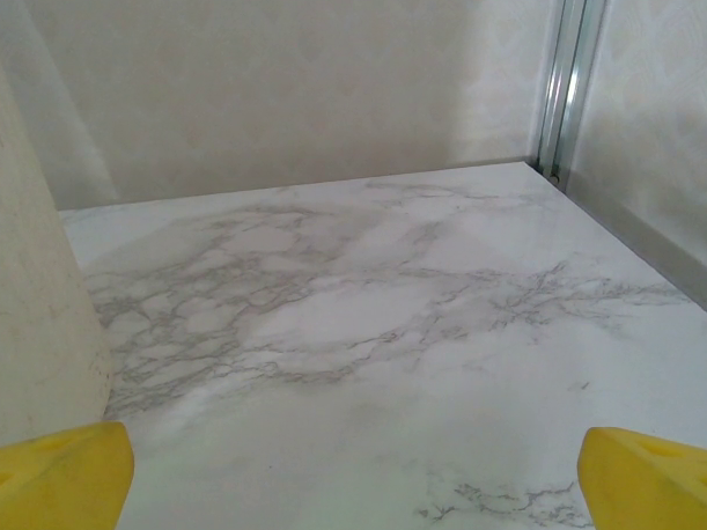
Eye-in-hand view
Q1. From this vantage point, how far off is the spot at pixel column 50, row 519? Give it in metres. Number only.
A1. 0.070

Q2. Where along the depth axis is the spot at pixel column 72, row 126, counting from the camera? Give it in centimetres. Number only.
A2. 43.6

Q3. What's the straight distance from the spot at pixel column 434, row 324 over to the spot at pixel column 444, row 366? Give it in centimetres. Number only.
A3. 3.4

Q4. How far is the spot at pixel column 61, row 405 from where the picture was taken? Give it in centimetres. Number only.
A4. 19.7

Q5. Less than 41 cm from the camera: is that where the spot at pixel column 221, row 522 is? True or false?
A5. true

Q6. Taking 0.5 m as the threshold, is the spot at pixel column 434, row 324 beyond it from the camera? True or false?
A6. false

